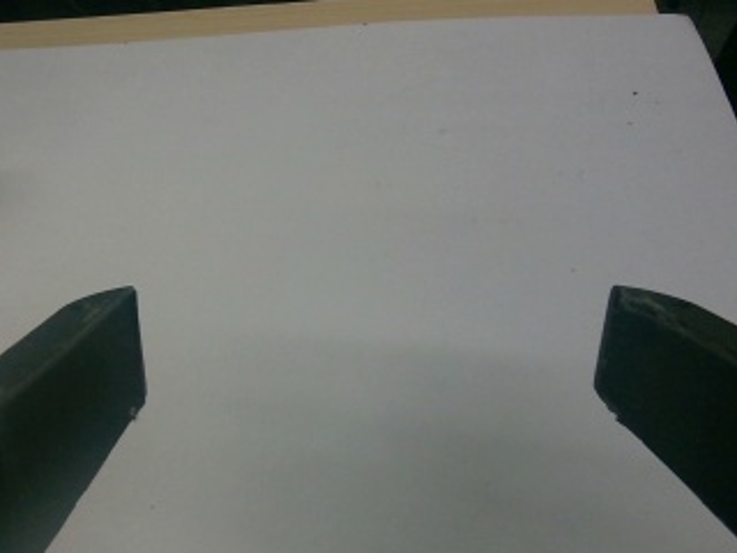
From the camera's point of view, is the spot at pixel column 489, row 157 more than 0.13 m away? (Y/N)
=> Y
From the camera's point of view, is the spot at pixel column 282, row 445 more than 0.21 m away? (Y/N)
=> N
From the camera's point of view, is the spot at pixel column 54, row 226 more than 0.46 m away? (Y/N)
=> N
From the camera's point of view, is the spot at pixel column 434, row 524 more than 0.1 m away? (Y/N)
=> Y
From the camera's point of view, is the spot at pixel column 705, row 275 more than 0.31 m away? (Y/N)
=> N
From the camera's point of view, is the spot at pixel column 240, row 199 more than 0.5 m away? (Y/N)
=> N
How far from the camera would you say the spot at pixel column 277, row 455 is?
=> ~0.16 m
